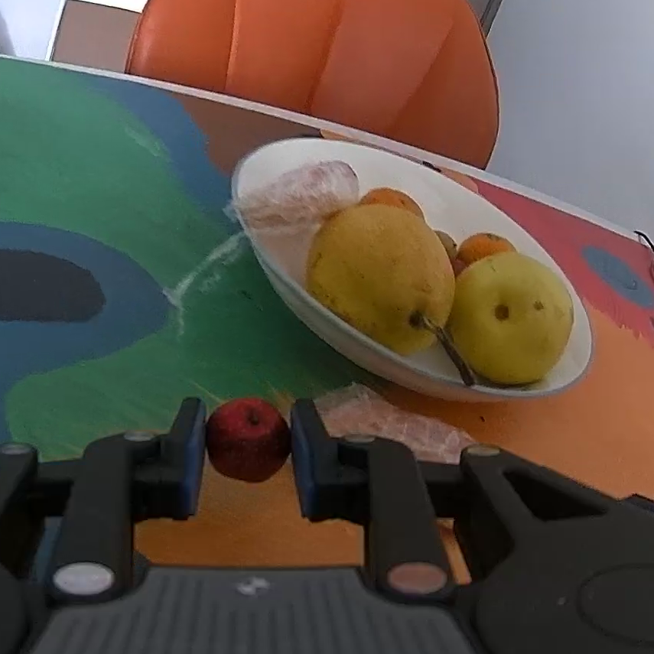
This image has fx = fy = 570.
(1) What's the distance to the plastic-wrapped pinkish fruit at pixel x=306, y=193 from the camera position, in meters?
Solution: Around 0.228 m.
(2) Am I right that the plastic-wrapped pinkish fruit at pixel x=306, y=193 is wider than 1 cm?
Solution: Yes.
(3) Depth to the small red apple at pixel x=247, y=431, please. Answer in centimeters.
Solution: Around 12.9 cm.
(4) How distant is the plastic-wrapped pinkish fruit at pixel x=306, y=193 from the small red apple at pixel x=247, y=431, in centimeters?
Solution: Around 12.3 cm.
